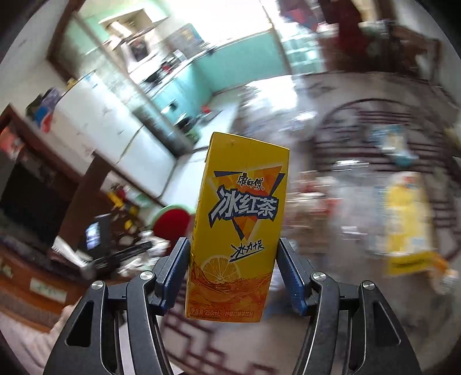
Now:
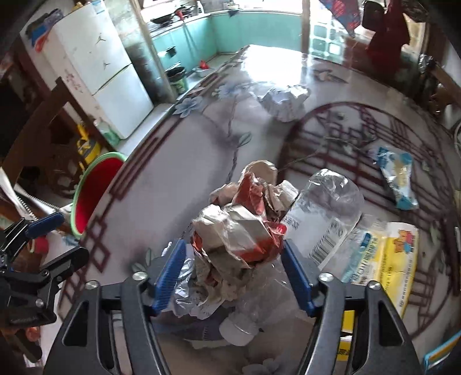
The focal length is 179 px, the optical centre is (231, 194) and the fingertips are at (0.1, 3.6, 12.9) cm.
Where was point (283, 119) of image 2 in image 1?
[304, 139]
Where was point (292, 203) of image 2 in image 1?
[328, 186]
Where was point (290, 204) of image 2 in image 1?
[327, 188]
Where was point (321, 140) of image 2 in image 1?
[332, 144]
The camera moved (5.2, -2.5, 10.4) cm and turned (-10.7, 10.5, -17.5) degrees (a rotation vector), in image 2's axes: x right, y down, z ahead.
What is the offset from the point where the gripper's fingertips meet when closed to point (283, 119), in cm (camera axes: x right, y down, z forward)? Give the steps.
Same point in image 1: (304, 139)
Lens distortion: small
Corrected for the turn = (304, 139) rotated by (10.7, -10.5, 17.5) degrees = (290, 126)
Shift in x = 290 - 283 = 7 px, too small to triangulate
Depth by eye: about 24.3 cm
Right of the camera: about 7.9 cm
Down from the camera: about -11.3 cm
Offset = (right, down, depth) - fingertips = (7.9, -11.3, 24.3) - (0.1, 3.6, 12.9) = (7.8, -14.9, 11.4) cm
Between the fingers? no
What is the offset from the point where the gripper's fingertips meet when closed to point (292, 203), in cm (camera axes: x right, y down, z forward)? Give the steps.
Same point in image 1: (328, 186)
Lens distortion: too large to triangulate
Depth by eye: about 14.2 cm
Right of the camera: about 5.1 cm
Down from the camera: about 0.7 cm
Offset = (right, down, depth) - fingertips = (5.1, 0.7, 14.2) - (0.1, 3.6, 12.9) = (5.0, -2.9, 1.3) cm
Between the fingers? no
